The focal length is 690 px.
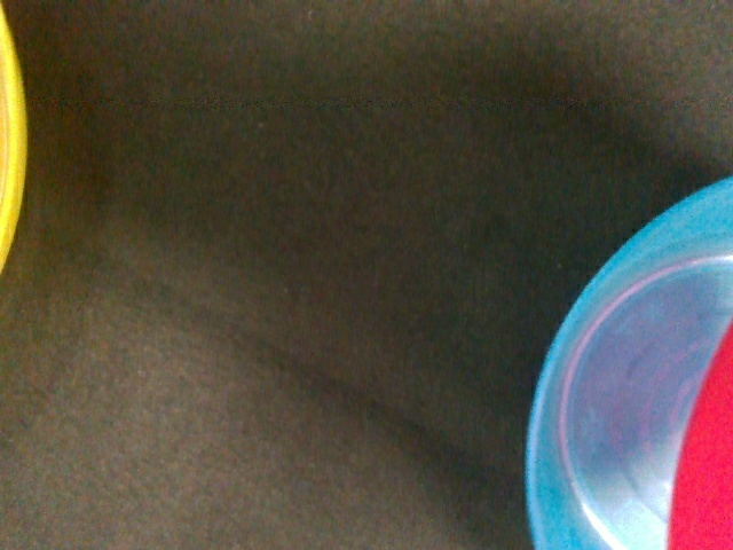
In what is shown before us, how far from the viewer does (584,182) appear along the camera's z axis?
0.176 meters

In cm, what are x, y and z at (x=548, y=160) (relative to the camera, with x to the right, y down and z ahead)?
(4.5, -2.9, 17.6)

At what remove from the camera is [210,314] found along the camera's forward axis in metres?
0.178

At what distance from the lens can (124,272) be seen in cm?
17.9

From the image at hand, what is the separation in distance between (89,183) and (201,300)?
4.1cm

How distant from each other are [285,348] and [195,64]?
0.249 feet

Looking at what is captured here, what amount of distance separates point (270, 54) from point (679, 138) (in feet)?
0.343

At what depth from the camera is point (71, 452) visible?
180 millimetres

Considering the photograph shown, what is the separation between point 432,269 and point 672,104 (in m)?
0.072

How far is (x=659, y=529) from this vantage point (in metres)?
0.174

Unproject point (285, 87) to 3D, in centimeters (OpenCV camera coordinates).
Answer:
(-2.1, -4.8, 17.8)

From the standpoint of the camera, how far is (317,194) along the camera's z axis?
0.178 metres

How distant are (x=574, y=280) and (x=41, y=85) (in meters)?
0.144

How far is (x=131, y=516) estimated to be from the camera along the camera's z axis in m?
0.179

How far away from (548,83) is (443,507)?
0.110 meters

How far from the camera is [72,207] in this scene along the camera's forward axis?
0.588 ft

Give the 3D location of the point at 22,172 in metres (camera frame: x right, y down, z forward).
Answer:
(-0.085, -0.026, 0.173)

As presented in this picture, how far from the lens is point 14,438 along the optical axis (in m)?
0.180
